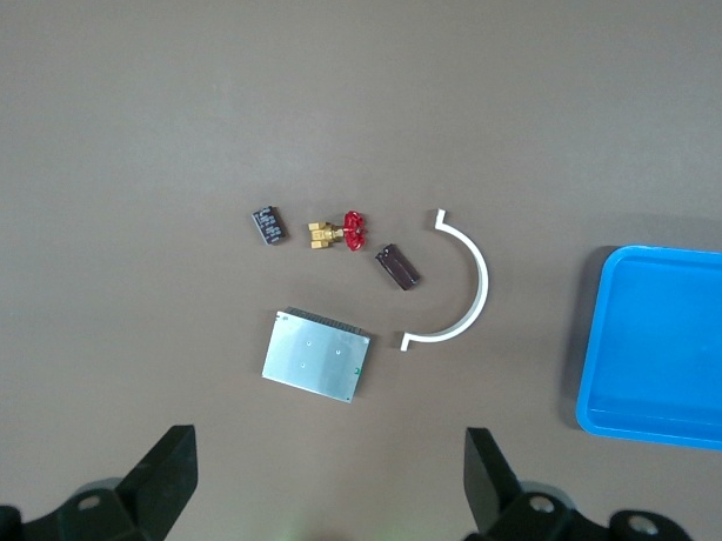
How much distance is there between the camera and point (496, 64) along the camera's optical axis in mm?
586

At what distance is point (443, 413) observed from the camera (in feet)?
2.158

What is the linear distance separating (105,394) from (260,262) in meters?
0.326

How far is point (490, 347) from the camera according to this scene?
63.9 centimetres

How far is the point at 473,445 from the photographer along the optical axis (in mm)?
141

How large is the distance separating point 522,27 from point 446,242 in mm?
287

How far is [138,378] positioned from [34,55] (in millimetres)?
475

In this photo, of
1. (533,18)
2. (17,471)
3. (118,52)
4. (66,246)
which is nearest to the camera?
(533,18)

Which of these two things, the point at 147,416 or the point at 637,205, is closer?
the point at 637,205

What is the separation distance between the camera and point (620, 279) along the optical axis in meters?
0.611

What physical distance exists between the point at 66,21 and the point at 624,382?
0.911 m

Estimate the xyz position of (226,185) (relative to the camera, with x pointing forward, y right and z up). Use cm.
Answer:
(63.4, -18.7, 11.8)

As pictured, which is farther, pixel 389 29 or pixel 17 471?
pixel 17 471

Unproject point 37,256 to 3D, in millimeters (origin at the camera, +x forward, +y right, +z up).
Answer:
(667, -479, 20)

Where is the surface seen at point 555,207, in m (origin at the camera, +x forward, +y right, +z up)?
(0.606, 0.258, 0.083)

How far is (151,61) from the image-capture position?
2.021ft

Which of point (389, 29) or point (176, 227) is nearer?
point (389, 29)

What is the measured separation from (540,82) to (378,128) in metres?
0.215

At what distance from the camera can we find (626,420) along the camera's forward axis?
2.052ft

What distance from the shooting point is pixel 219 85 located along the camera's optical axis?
614 mm

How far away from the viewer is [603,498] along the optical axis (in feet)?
2.163

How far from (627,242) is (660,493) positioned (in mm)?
373

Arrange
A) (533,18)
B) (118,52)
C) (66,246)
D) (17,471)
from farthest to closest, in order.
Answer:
1. (17,471)
2. (66,246)
3. (118,52)
4. (533,18)
